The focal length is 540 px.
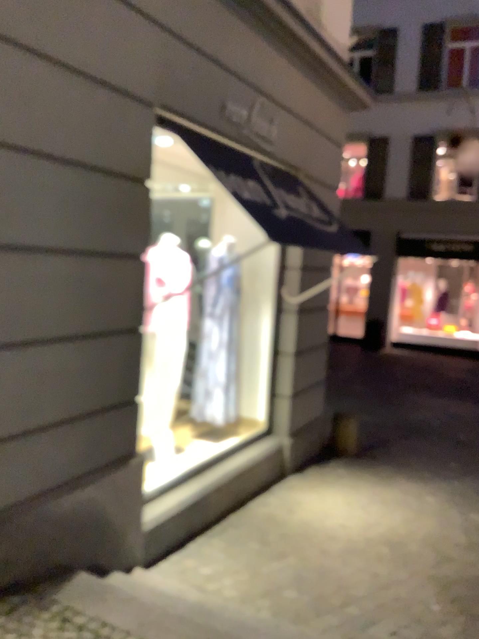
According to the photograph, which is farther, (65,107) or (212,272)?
(212,272)

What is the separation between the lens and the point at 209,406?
4.78 metres

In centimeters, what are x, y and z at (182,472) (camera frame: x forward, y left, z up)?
(393, 41, -115)

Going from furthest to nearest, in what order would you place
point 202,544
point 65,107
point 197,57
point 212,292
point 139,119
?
point 212,292 → point 202,544 → point 197,57 → point 139,119 → point 65,107

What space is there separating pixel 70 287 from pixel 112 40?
47.6 inches

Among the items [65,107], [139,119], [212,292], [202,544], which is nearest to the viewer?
[65,107]

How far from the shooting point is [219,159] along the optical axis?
11.2 feet

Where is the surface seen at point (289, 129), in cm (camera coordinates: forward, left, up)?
(458, -43, 154)

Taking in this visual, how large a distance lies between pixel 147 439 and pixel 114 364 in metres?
1.05

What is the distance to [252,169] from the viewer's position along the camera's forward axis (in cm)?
373

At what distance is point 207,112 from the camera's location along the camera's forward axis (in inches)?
134

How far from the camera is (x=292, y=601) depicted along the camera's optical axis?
3.06 m

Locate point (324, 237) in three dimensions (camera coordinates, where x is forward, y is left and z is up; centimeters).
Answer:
(364, -58, 51)

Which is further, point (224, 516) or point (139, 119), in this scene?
point (224, 516)

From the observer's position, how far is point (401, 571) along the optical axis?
3.53m

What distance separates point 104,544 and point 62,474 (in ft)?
1.85

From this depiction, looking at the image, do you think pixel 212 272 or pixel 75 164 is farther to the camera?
pixel 212 272

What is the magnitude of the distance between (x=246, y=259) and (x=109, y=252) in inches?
87.6

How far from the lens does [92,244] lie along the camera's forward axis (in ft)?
8.72

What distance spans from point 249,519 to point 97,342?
211 centimetres

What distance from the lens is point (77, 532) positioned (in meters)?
2.71

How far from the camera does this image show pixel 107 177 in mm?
2695

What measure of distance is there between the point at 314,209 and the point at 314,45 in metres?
1.33
